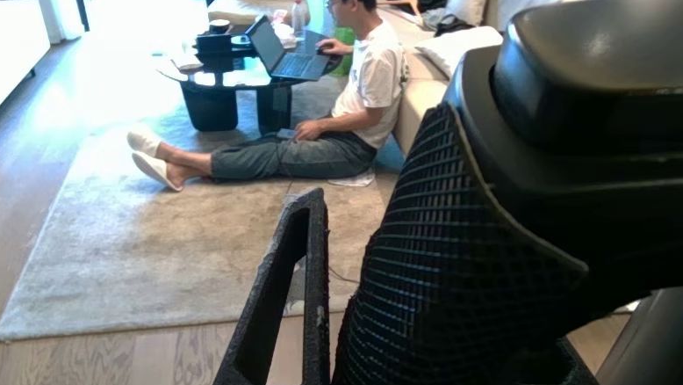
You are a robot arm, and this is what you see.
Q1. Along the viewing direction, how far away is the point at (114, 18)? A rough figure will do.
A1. Its depth is about 4.5 meters.

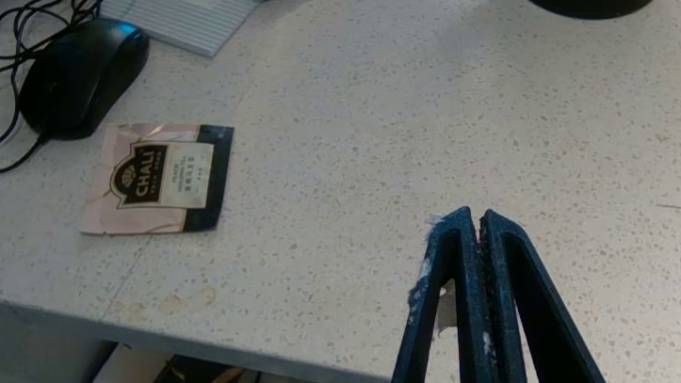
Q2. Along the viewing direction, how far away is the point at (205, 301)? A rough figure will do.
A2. Its depth is about 0.4 meters.

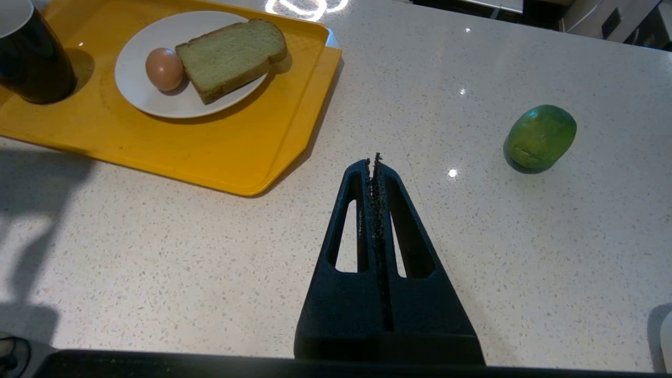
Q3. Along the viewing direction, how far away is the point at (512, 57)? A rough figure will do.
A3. Its depth is about 0.5 meters.

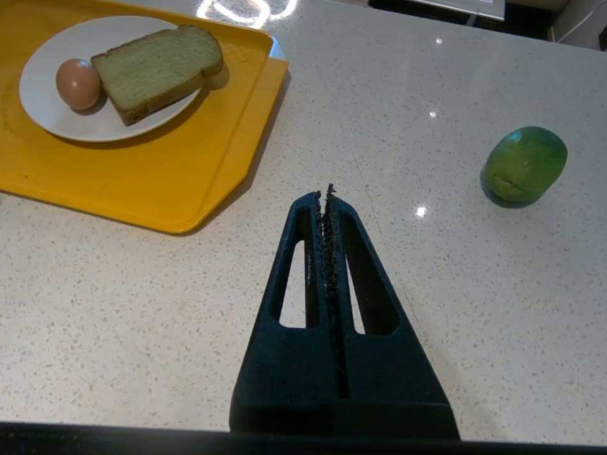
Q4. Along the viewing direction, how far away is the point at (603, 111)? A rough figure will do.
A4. Its depth is about 0.5 meters.

